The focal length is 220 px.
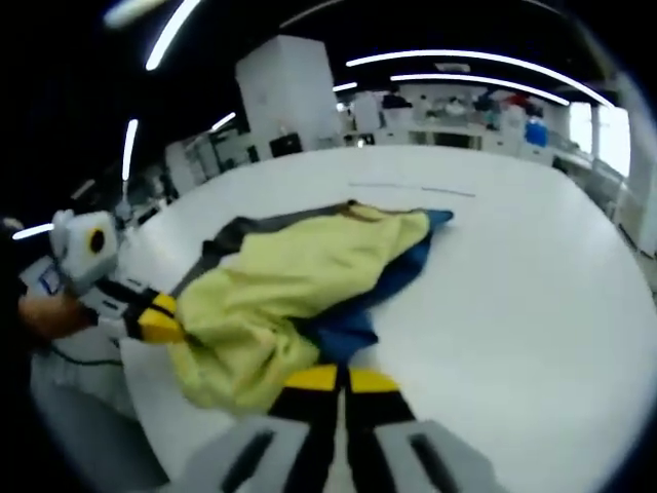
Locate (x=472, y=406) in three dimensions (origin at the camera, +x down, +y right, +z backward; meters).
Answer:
(0.094, 0.091, -0.101)

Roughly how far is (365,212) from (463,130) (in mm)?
2317

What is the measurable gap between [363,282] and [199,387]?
16.1cm

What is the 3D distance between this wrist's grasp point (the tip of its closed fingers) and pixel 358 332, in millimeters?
15

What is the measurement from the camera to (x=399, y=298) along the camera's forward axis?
0.635 ft

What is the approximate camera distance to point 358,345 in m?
0.130

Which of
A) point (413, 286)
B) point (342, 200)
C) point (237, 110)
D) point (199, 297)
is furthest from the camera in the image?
point (237, 110)

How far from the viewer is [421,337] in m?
0.156

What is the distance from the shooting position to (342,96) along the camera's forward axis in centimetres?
447.0

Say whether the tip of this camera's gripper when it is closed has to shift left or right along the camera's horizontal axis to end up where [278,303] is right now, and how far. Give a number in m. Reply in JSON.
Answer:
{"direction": "left", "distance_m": 0.056}

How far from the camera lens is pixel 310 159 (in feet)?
3.059

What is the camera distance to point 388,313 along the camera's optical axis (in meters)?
0.183

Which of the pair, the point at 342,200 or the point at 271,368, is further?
the point at 342,200

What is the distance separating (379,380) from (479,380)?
0.086 meters

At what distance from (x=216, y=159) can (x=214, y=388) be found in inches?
254.88

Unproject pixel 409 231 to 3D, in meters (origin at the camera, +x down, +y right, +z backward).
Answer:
(-0.037, 0.077, -0.221)

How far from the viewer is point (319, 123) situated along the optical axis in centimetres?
251.4

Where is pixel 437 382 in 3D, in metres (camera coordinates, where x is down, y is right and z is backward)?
(0.081, 0.070, -0.124)

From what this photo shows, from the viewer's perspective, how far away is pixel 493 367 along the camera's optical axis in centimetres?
11.7

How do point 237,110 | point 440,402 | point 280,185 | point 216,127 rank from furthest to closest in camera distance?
point 216,127
point 237,110
point 280,185
point 440,402

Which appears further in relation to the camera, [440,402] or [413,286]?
[413,286]

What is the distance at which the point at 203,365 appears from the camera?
0.435 ft

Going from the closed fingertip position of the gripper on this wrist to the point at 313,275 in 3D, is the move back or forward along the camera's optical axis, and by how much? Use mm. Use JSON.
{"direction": "forward", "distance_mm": 42}

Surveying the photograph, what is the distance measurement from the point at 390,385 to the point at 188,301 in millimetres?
159

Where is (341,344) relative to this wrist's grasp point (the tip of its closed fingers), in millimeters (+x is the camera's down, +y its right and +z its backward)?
(-6, -9, -3)

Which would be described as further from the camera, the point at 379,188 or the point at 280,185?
the point at 280,185

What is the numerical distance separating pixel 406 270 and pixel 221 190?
39.27 inches
